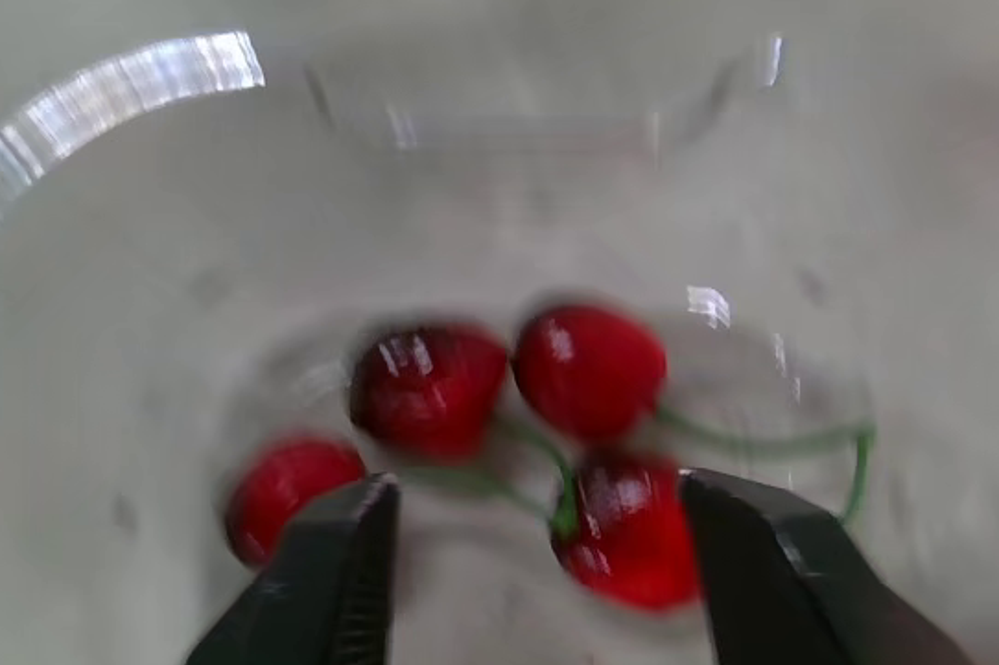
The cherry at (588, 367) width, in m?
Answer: About 0.030m.
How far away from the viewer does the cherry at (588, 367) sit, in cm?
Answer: About 14.1cm.
